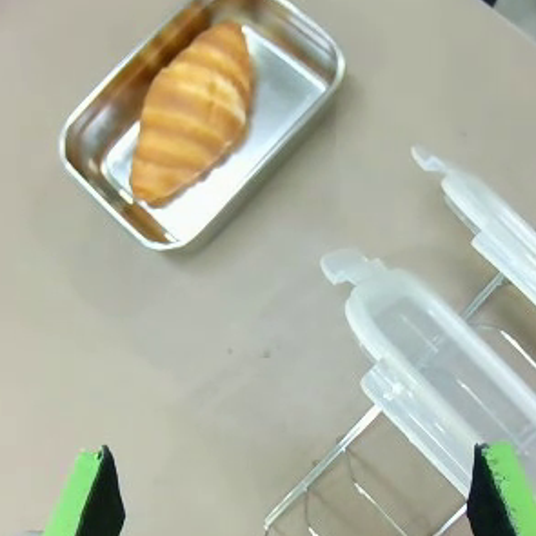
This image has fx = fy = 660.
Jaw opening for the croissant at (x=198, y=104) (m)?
0.073

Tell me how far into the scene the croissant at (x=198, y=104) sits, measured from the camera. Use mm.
439

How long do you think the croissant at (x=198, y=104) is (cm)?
11.9

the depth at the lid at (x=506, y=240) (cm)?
28.0

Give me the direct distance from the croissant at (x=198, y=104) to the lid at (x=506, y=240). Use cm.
23.8

